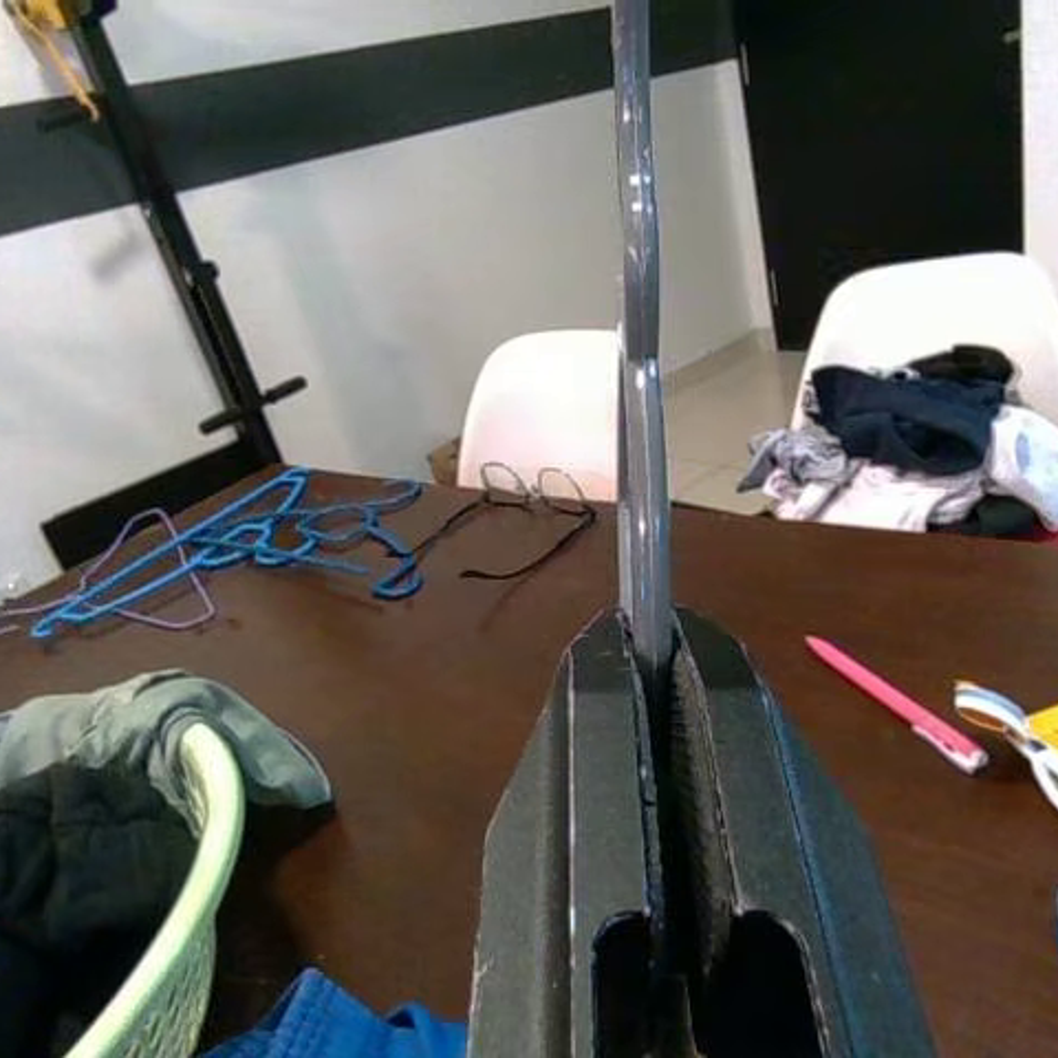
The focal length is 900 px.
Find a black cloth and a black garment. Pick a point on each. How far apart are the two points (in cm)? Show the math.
Black cloth: pixel (911, 424), depth: about 90.0 cm
Black garment: pixel (964, 362), depth: about 100.9 cm
Difference across the image: about 13.2 cm
Depth difference = 100.9 - 90.0 = 10.9 cm
Total distance = sqrt(difference across the image^2 + depth difference^2) = sqrt(13.2^2 + 10.9^2) = 17.1 cm
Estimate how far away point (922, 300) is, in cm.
107.6
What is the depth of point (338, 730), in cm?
55.8
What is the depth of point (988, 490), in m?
0.88
